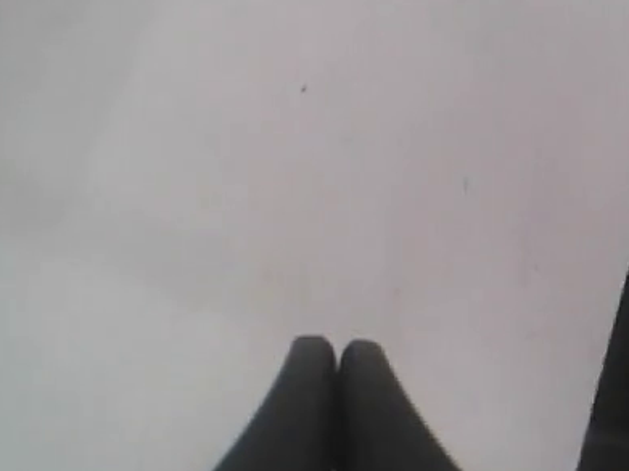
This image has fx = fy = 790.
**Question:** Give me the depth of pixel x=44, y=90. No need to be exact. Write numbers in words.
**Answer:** Three hundred millimetres

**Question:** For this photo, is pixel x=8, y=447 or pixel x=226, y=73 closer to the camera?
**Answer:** Pixel x=8, y=447

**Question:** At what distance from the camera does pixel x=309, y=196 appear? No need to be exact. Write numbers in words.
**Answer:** Three hundred forty-nine millimetres

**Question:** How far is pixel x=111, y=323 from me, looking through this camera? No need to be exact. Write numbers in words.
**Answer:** Three hundred seven millimetres

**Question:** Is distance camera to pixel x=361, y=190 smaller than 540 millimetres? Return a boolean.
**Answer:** True

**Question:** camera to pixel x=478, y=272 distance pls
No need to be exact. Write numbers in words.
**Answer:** Three hundred ninety millimetres

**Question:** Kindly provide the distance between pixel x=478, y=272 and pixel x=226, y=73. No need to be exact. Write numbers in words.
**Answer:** One hundred fifty-seven millimetres

